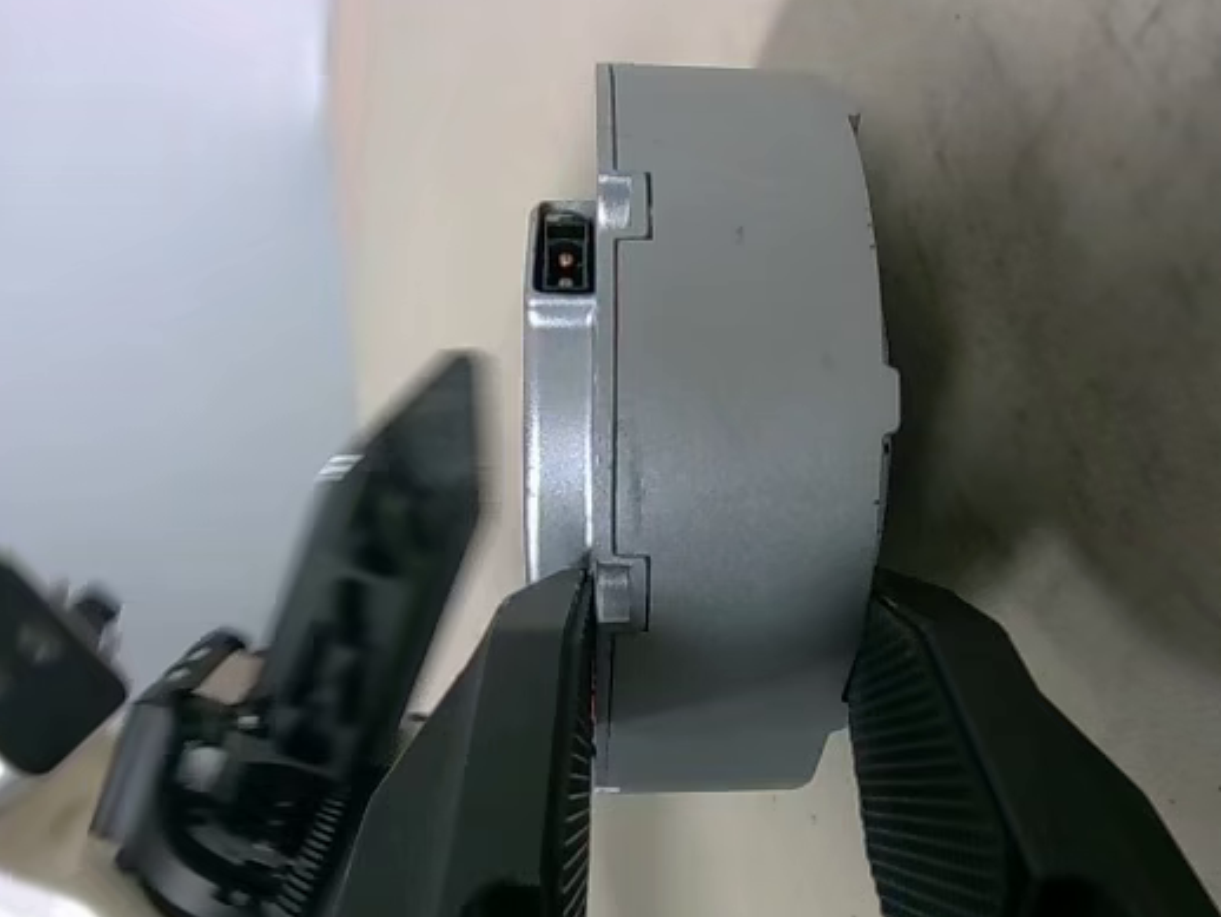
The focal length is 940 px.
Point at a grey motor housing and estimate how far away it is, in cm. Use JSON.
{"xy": [713, 383], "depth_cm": 8.2}
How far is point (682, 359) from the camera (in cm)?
8.3
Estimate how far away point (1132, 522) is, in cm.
8.9
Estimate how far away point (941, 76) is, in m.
0.106
